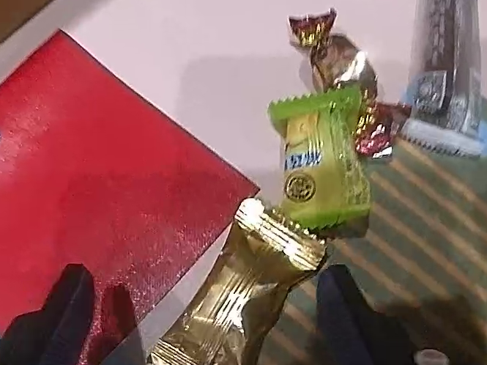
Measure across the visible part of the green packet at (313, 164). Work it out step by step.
True size ≈ 2.4 cm
Edge pixels: (282, 167), (362, 160)
Size in the image = sqrt((362 - 282)^2 + (167 - 160)^2) = 80 px
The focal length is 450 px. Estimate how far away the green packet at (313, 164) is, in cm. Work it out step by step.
Distance from the camera = focal length * true size / size in the image = 450 * 2.4 / 80 = 13.5 cm
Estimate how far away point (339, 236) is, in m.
0.134
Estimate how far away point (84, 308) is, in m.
0.107
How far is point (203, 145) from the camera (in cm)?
15.0
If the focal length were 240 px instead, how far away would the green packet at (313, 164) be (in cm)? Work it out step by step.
Distance from the camera = focal length * true size / size in the image = 240 * 2.4 / 80 = 7.2 cm
